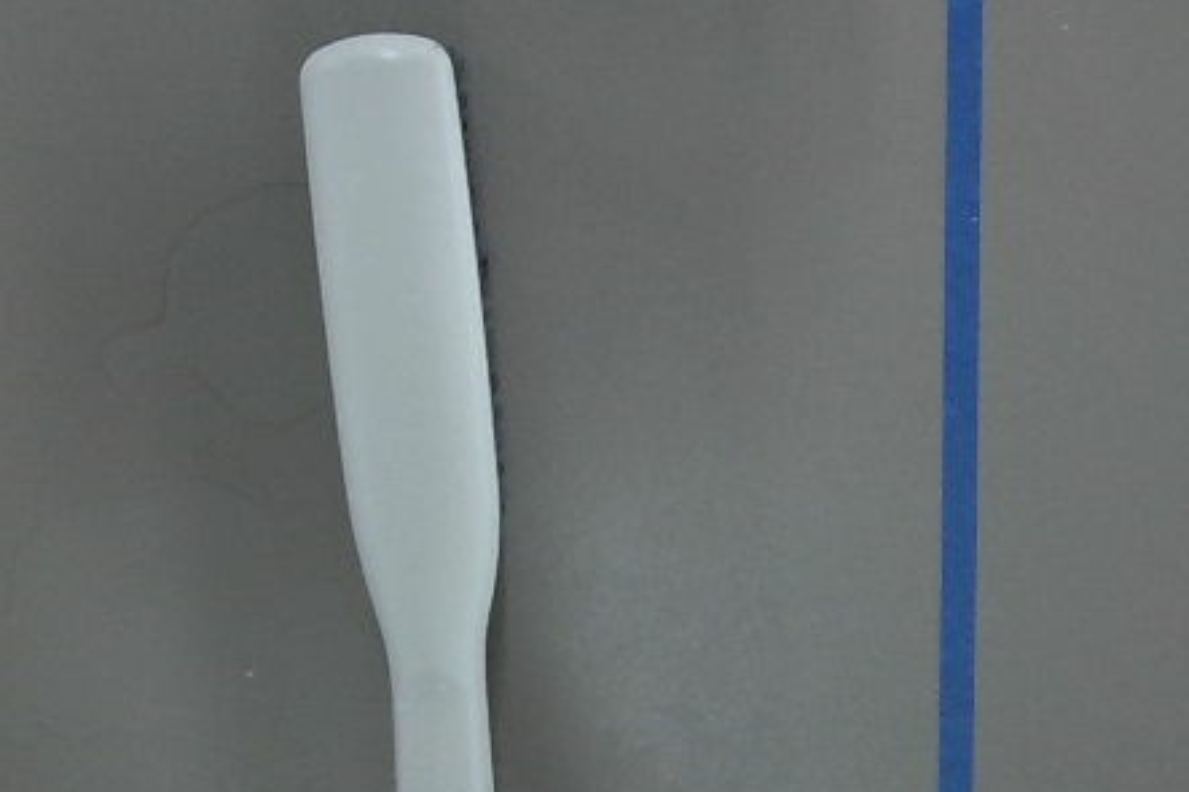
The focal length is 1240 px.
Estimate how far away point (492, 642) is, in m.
0.363
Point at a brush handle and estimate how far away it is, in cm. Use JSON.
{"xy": [387, 181], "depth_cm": 31.0}
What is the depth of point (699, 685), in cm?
36.2
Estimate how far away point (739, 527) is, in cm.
35.9
